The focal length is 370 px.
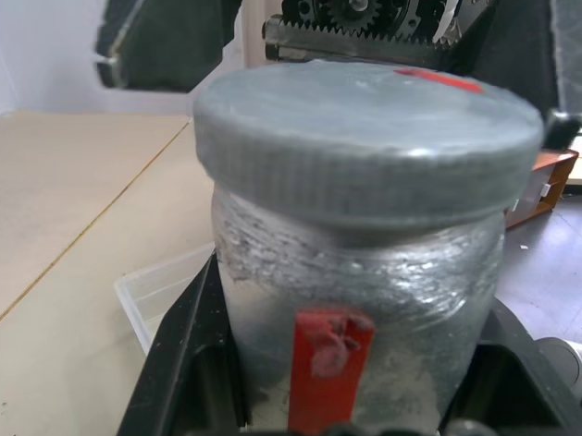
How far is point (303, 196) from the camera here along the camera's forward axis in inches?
2.14

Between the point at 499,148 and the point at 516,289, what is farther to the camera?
the point at 516,289

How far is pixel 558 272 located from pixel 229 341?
0.473m

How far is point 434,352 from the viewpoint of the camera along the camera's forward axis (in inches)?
2.21

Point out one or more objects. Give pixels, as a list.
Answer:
- red label (330,367)
- jar (364,265)

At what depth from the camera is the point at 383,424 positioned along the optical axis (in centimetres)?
6.0

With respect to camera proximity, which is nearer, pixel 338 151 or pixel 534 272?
pixel 338 151

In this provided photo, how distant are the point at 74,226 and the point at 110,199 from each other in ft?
0.194

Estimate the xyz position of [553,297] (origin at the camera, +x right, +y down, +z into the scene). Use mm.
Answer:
(276, 84, 378)

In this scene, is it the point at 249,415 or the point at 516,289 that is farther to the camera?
the point at 516,289

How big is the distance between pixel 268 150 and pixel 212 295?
31 mm

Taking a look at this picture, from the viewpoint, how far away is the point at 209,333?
0.060 metres

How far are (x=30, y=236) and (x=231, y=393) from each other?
414 millimetres

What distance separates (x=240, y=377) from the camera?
6.4cm

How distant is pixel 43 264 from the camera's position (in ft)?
1.123

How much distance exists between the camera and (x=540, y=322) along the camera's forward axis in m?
0.353

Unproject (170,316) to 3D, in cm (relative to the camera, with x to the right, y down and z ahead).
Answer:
(-2.1, 1.8, 6.5)

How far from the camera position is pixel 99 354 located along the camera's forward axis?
0.843 ft
